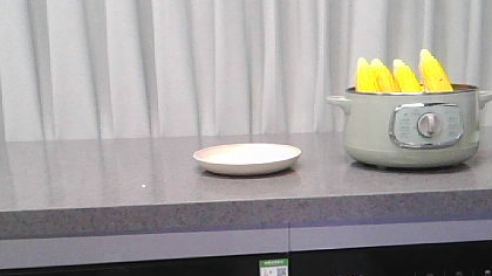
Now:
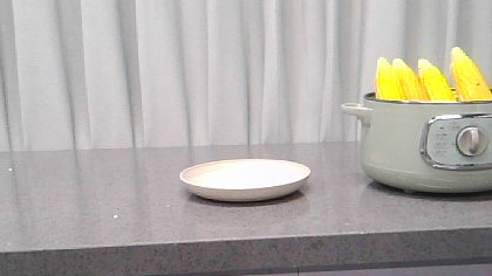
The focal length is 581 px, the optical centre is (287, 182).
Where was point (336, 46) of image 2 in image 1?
[326, 48]
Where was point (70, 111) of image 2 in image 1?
[95, 106]
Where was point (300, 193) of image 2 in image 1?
[292, 169]
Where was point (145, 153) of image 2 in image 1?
[161, 141]
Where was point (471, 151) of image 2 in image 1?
[429, 133]
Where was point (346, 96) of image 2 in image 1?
[336, 92]
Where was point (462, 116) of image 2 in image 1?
[424, 104]
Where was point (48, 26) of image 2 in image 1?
[77, 32]
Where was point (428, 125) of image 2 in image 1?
[394, 112]
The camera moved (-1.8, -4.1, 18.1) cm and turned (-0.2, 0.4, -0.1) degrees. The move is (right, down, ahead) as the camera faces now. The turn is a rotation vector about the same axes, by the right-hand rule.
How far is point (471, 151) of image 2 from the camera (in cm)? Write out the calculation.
Same point in image 1: (429, 133)
Lens distortion: small
Without the rotation = (429, 133) rotated by (0.2, -0.4, 0.1) degrees = (425, 131)
Disparity in x = 425 - 471 = -46 px
Pixels from centre = 425 - 287 = 138 px
Depth = (focal length * move right - pixels from centre * move ahead) / disparity = (581 * (-1.8) - 138 * 18.1) / (-46) = (-1045.8 - 2497.8) / (-46) = -3543.6 / (-46) = 77.0 cm
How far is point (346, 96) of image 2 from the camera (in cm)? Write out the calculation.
Same point in image 1: (336, 92)
Lens distortion: small
Without the rotation = (336, 92) rotated by (0.2, -0.4, 0.1) degrees = (332, 90)
Disparity in x = 332 - 346 = -14 px
Pixels from centre = 332 - 287 = 45 px
Depth = (focal length * move right - pixels from centre * move ahead) / disparity = (581 * (-1.8) - 45 * 18.1) / (-14) = (-1045.8 - 814.5) / (-14) = -1860.3 / (-14) = 132.9 cm
